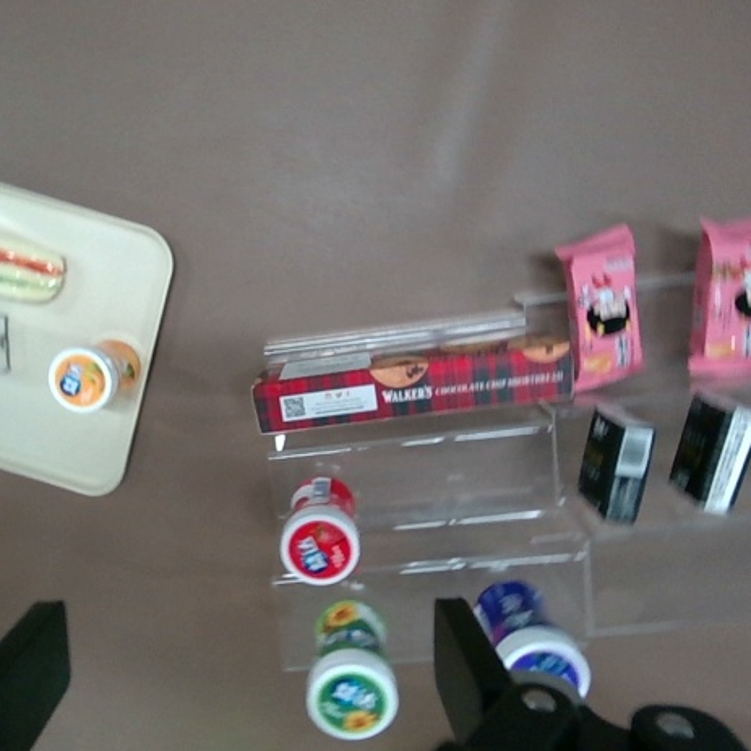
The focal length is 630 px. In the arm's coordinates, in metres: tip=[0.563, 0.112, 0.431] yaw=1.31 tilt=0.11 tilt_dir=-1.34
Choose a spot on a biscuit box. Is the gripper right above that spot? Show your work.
Biscuit box: pixel (344, 388)
Going straight down, the gripper lands at: (324, 384)
Offset right in the image ≈ 0.014 m
Offset up in the image ≈ -0.003 m
Image right, in the arm's axes = (cos(yaw), sin(yaw)) = (cos(1.31), sin(1.31)) = (0.258, 0.966)
Image up, in the arm's axes = (-sin(yaw), cos(yaw)) = (-0.966, 0.258)
Move = offset right * image right + offset up * image up = 0.014 * (0.258, 0.966) + (-0.003) * (-0.966, 0.258) = (0.007, 0.013) m
New position = tip + move = (0.563, 0.112) + (0.007, 0.013) = (0.570, 0.125) m
Length of the move = sqrt(0.007^2 + 0.013^2) = 0.015 m
Lined up (within 0.02 m)? 0.015 < 0.02, so yes
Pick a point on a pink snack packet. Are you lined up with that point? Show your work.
Pink snack packet: pixel (600, 263)
Going straight down, the gripper lands at: (324, 384)
Offset right in the image ≈ 0.214 m
Offset up in the image ≈ 0.085 m
Image right, in the arm's axes = (cos(yaw), sin(yaw)) = (cos(1.31), sin(1.31)) = (0.258, 0.966)
Image up, in the arm's axes = (-sin(yaw), cos(yaw)) = (-0.966, 0.258)
Move = offset right * image right + offset up * image up = 0.214 * (0.258, 0.966) + 0.085 * (-0.966, 0.258) = (-0.027, 0.229) m
New position = tip + move = (0.563, 0.112) + (-0.027, 0.229) = (0.536, 0.341) m
Length of the move = sqrt((-0.027)^2 + 0.229^2) = 0.231 m
Lined up (within 0.02 m)? 0.231 >= 0.02, so no
